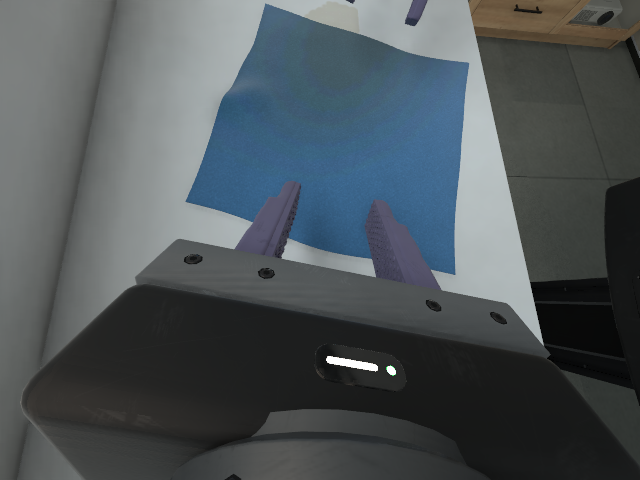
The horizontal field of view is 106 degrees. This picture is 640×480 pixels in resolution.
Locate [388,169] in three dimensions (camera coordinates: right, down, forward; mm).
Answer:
(68, -70, 239)

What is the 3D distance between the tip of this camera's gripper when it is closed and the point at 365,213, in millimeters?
53

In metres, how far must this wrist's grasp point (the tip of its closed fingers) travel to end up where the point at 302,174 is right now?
0.063

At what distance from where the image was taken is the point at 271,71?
0.250 meters

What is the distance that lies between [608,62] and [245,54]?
2.633 meters

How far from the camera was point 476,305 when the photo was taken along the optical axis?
0.077 metres

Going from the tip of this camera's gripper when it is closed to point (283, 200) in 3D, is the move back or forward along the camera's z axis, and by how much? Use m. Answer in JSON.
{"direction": "back", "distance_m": 0.043}

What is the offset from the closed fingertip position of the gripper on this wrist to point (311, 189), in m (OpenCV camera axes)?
(-0.019, -0.021, 0.042)

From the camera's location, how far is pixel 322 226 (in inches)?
8.59

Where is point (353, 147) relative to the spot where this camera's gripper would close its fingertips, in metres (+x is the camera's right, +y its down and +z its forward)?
(0.023, -0.066, 0.057)

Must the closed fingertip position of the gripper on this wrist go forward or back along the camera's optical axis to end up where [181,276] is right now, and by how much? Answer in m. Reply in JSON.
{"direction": "back", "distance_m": 0.122}

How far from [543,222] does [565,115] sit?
0.758 metres

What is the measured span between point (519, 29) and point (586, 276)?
1.511m

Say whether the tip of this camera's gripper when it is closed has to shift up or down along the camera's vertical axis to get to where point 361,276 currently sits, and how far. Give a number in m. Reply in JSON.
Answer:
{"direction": "down", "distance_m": 0.038}

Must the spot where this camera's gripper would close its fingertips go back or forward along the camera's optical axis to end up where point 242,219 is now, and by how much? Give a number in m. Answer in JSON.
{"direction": "forward", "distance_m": 0.030}

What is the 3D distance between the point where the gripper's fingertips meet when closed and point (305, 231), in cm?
4.4

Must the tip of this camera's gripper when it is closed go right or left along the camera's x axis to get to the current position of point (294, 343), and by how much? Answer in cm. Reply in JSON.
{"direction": "left", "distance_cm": 1.6}

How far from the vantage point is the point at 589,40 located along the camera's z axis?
160.4cm

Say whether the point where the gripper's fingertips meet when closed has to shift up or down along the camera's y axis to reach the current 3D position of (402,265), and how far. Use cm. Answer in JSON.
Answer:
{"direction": "down", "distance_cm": 3.8}

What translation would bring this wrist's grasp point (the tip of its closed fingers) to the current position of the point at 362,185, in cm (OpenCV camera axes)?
(3.0, -2.6, 4.9)
